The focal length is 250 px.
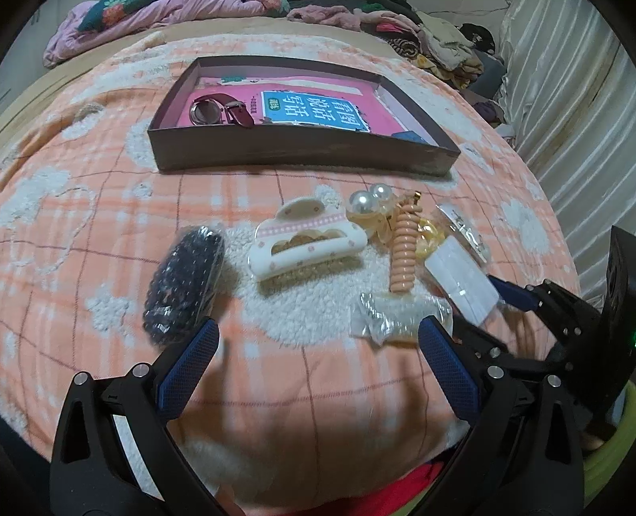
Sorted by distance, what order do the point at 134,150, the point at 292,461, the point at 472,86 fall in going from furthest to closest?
1. the point at 472,86
2. the point at 134,150
3. the point at 292,461

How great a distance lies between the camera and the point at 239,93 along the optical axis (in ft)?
0.805

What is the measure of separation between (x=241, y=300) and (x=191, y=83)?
0.292 meters

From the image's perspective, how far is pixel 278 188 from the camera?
17.9 centimetres

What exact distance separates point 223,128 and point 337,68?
0.279 metres

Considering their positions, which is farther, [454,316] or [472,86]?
[472,86]

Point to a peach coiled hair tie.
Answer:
[403,254]

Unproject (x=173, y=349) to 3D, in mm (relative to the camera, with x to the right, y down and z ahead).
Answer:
(-56, 36, 79)

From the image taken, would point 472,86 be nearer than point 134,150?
No

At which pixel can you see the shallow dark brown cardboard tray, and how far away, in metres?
(301, 154), 0.189 metres

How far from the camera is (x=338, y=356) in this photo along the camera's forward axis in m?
0.136

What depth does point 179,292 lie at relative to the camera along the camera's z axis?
0.109 metres

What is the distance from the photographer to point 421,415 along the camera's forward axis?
0.128m

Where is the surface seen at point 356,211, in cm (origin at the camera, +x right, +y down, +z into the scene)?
(2.6, -3.2, 16.5)

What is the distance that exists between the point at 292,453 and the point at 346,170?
0.217 meters

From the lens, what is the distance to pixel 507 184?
1.011 ft

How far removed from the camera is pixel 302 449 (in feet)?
0.347

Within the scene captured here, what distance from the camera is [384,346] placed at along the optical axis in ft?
0.479

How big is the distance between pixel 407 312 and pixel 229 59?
1.262 ft
